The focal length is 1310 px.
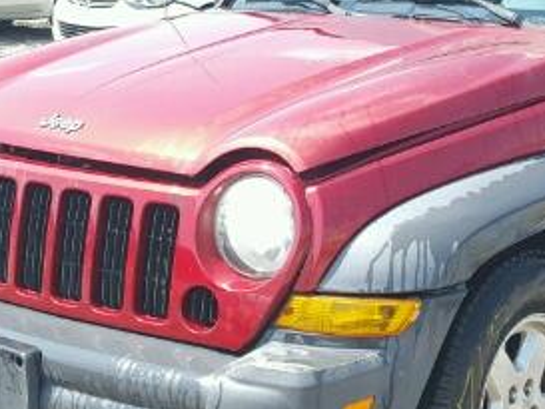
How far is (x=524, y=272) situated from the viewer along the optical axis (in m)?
3.16

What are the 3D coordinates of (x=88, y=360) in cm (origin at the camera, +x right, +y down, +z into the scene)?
(-42, 36, 305)

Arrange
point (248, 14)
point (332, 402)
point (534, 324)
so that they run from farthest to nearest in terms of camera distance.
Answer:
point (248, 14), point (534, 324), point (332, 402)

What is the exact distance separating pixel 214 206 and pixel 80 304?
17.4 inches

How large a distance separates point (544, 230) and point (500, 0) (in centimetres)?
93

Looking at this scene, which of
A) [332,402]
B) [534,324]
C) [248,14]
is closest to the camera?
[332,402]

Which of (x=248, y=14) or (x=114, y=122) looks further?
(x=248, y=14)

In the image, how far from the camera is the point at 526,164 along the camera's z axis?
3217 millimetres

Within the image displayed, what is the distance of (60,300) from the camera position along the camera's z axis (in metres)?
3.23

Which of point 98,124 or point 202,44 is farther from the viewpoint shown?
point 202,44

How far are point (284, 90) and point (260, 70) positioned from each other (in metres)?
0.21

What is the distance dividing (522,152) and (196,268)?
2.90ft

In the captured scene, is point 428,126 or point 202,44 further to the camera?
point 202,44

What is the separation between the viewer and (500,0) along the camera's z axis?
3927 millimetres

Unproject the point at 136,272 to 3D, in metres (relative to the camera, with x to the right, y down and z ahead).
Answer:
(-0.31, 0.16, 3.07)

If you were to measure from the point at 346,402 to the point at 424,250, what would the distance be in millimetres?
378

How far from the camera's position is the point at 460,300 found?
2.97 meters

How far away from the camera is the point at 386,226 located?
2921 millimetres

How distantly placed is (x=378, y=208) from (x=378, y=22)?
3.65 ft

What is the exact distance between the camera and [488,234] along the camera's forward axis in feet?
9.83

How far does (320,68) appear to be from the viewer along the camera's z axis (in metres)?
3.41

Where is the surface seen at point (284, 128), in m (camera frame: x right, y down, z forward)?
(0.03, -0.17, 3.00)

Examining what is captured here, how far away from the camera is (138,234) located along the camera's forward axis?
120 inches
